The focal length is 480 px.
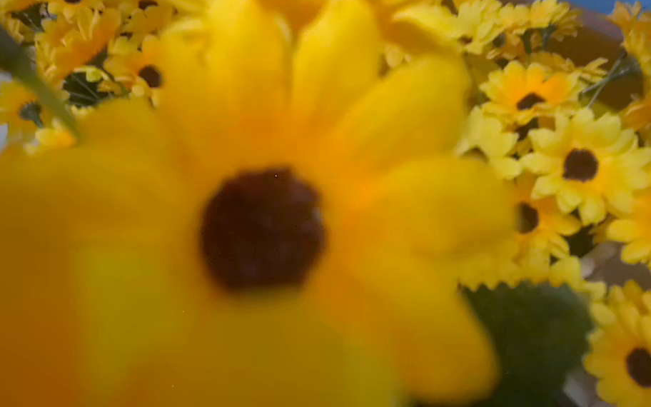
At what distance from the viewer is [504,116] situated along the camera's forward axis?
0.600 ft

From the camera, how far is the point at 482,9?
0.733ft

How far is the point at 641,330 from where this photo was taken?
159 millimetres

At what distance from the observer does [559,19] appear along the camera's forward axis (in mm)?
222

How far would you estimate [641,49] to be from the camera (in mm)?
215

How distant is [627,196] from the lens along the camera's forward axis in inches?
6.39
